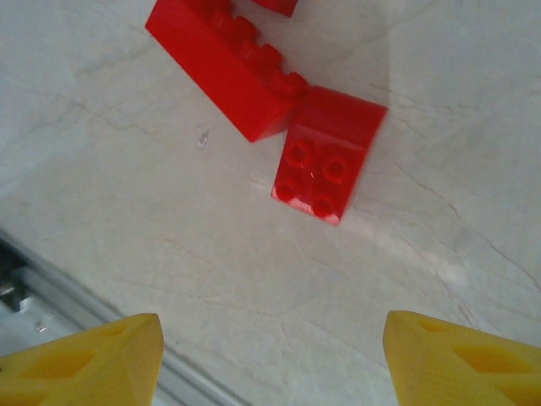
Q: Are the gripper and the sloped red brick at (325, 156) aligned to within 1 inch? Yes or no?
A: No
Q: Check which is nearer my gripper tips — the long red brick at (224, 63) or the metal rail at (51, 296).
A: The long red brick
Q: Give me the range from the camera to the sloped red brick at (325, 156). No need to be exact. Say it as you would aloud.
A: Five inches
